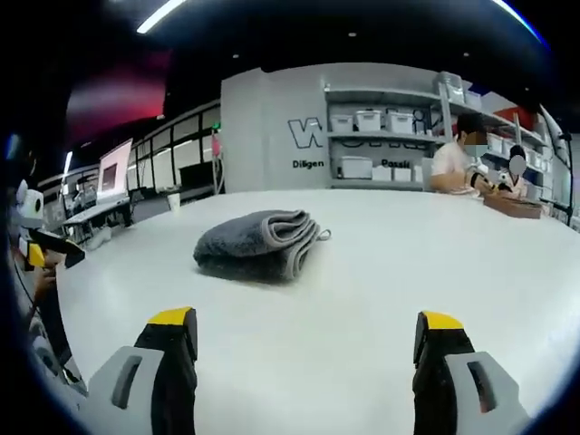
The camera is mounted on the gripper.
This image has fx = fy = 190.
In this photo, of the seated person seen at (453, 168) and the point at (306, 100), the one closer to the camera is the seated person seen at (453, 168).
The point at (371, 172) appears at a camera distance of 2.28 m.
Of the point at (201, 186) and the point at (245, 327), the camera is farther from the point at (201, 186).
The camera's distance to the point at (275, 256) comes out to 0.25 m.
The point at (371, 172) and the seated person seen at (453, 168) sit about 1.38 m from each other.
